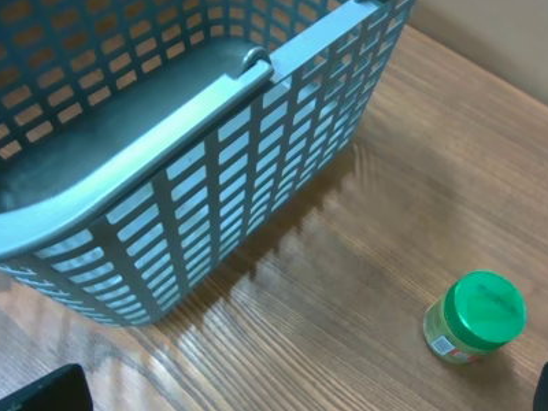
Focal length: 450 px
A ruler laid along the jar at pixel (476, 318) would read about 98 mm.
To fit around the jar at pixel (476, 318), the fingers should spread 63 mm.
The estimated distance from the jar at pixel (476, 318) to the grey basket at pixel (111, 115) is 446 mm.
